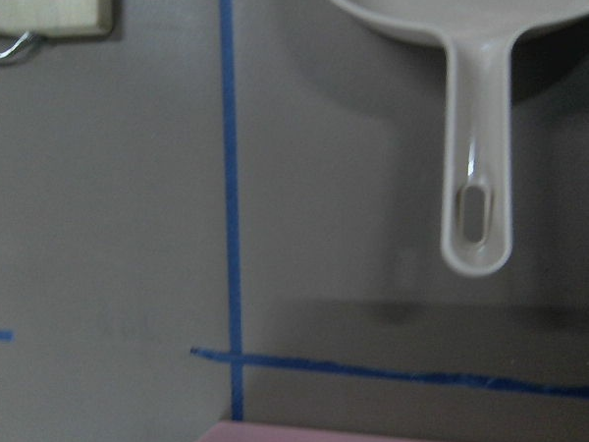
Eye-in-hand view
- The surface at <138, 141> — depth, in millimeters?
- about 356 millimetres
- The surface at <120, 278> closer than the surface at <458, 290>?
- no
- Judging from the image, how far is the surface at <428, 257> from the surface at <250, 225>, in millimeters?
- about 131 millimetres
